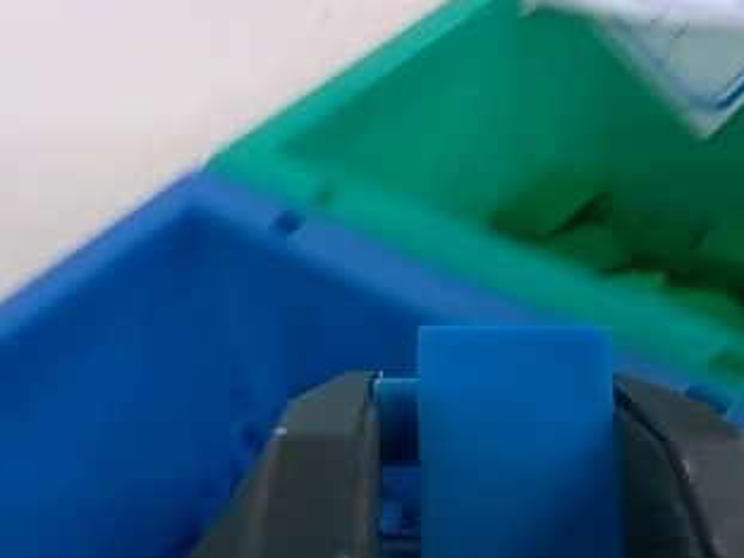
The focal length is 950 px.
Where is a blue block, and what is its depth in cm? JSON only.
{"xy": [508, 489], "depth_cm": 8.5}
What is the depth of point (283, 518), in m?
0.07
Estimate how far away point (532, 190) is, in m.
0.28
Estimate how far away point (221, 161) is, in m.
0.21
